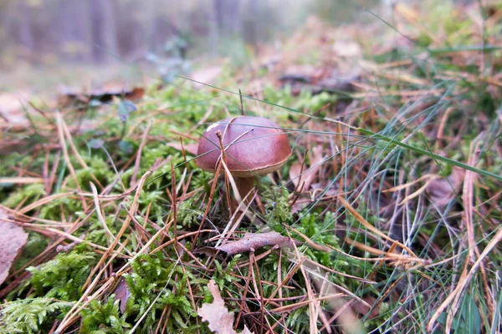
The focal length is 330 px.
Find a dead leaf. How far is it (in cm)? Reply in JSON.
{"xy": [99, 93], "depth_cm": 28.7}
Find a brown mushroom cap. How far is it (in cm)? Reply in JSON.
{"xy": [244, 146], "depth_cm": 18.0}
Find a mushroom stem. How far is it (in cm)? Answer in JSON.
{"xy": [243, 187], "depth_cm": 21.1}
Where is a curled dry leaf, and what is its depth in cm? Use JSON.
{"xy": [256, 242], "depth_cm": 18.1}
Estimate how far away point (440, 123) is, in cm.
26.4
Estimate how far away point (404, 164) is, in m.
0.24
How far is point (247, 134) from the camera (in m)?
0.18
